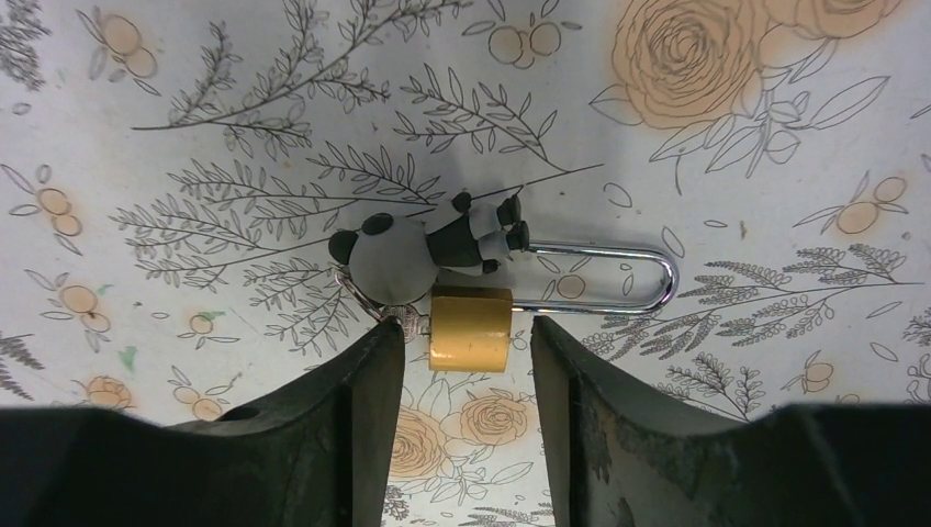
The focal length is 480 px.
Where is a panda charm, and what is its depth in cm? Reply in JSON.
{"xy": [393, 262], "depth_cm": 13.7}
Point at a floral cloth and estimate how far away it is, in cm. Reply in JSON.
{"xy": [715, 132], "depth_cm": 13.5}
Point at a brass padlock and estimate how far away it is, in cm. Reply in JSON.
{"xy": [472, 327], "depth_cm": 15.2}
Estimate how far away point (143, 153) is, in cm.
14.3
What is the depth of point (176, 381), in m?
0.183
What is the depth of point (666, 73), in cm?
12.8
